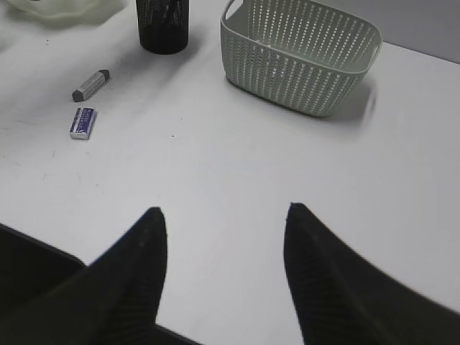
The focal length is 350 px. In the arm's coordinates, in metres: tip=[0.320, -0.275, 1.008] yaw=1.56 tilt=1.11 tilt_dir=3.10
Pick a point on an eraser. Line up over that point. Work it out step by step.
Eraser: at (83, 122)
Going straight down, the gripper lands: below the image
Error right in the image ≈ -0.158 m
Error up in the image ≈ 0.256 m
Image right, in the arm's axes = (cos(yaw), sin(yaw)) = (cos(1.56), sin(1.56)) = (0.011, 1.000)
Image up, in the arm's axes = (-sin(yaw), cos(yaw)) = (-1.000, 0.011)
Move = error right × image right + error up × image up = -0.158 × (0.011, 1.000) + 0.256 × (-1.000, 0.011) = (-0.258, -0.155) m
Target = tip + move = (0.320, -0.275) + (-0.258, -0.155) = (0.062, -0.430) m
Distance to move = √((-0.258)² + (-0.155)²) = 0.301 m
Lined up before moving (within 0.02 m)? 0.301 ≥ 0.02, so no
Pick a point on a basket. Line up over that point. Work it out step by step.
Basket: at (298, 58)
Going straight down, the gripper lands: below the image
Error right in the image ≈ 0.101 m
Error up in the image ≈ 0.305 m
Image right, in the arm's axes = (cos(yaw), sin(yaw)) = (cos(1.56), sin(1.56)) = (0.011, 1.000)
Image up, in the arm's axes = (-sin(yaw), cos(yaw)) = (-1.000, 0.011)
Move = error right × image right + error up × image up = 0.101 × (0.011, 1.000) + 0.305 × (-1.000, 0.011) = (-0.304, 0.104) m
Target = tip + move = (0.320, -0.275) + (-0.304, 0.104) = (0.016, -0.171) m
Distance to move = √((-0.304)² + 0.104²) = 0.321 m
Lined up before moving (within 0.02 m)? 0.321 ≥ 0.02, so no
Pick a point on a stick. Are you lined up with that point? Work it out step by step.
Stick: at (90, 85)
Going straight down, the gripper lands: below the image
Error right in the image ≈ -0.162 m
Error up in the image ≈ 0.322 m
Image right, in the arm's axes = (cos(yaw), sin(yaw)) = (cos(1.56), sin(1.56)) = (0.011, 1.000)
Image up, in the arm's axes = (-sin(yaw), cos(yaw)) = (-1.000, 0.011)
Move = error right × image right + error up × image up = -0.162 × (0.011, 1.000) + 0.322 × (-1.000, 0.011) = (-0.324, -0.158) m
Target = tip + move = (0.320, -0.275) + (-0.324, -0.158) = (-0.004, -0.433) m
Distance to move = √((-0.324)² + (-0.158)²) = 0.360 m
Lined up (within 0.02 m)? 0.360 ≥ 0.02, so no
